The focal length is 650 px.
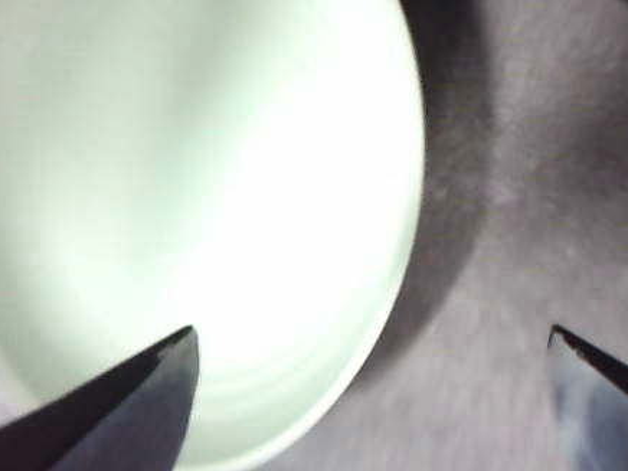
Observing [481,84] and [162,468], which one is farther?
[481,84]

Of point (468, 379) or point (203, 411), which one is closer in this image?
point (468, 379)

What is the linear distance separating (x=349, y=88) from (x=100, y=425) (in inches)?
5.06

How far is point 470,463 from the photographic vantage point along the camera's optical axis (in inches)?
7.22

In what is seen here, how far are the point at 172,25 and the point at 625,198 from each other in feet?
0.527

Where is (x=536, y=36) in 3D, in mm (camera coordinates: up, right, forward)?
(54, 60, 170)

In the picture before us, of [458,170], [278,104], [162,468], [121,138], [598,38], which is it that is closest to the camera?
[162,468]

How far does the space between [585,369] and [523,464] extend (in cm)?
7.8

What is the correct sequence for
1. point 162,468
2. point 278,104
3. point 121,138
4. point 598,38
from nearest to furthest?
point 162,468
point 598,38
point 278,104
point 121,138

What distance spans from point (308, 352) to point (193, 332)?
7.3cm

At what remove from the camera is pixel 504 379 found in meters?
0.177

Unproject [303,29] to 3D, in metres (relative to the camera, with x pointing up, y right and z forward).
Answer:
(0.065, -0.003, 0.204)

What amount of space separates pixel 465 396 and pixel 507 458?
20 mm

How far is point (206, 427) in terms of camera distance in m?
0.206

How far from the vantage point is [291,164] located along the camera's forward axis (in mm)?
208

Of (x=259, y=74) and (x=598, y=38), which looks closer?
(x=598, y=38)

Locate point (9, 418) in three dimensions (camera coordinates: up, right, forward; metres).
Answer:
(-0.077, -0.128, 0.291)

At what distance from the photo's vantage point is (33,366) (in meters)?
0.234

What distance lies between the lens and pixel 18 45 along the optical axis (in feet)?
0.801

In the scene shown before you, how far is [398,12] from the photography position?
0.163m

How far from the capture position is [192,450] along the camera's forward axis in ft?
0.651

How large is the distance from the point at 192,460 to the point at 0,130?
141 millimetres

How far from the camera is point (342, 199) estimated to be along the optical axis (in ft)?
0.644
